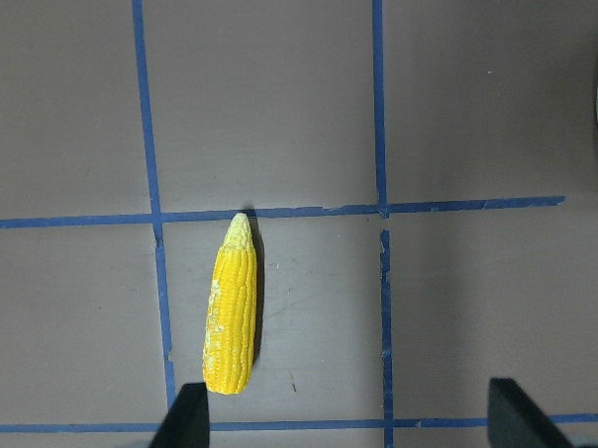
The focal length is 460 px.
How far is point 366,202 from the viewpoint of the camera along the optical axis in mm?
474

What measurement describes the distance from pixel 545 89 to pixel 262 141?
11.22 inches

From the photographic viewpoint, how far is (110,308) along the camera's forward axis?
1.660ft

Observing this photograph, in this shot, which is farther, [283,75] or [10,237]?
[10,237]

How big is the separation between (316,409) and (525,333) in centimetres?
24.0

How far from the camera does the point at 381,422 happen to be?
1.654ft

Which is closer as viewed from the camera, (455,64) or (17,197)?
(455,64)

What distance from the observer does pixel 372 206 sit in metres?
0.474

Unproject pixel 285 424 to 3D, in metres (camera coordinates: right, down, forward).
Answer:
(-0.015, 0.225, 0.511)

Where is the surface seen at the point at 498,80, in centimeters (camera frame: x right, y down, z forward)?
(19.7, -14.2, 45.0)

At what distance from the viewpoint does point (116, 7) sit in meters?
0.463

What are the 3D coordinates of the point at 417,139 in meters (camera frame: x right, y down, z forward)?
(0.120, -0.085, 0.462)

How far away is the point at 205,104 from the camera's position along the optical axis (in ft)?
1.545

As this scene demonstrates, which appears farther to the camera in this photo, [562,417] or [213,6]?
[562,417]

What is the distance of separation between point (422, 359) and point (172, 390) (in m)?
0.277

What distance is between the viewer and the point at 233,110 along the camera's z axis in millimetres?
470

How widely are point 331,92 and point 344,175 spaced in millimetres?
84

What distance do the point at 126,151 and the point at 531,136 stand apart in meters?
0.413

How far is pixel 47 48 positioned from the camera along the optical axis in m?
0.473

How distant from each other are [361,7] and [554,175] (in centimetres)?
25.6

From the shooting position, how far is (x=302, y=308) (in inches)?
19.41
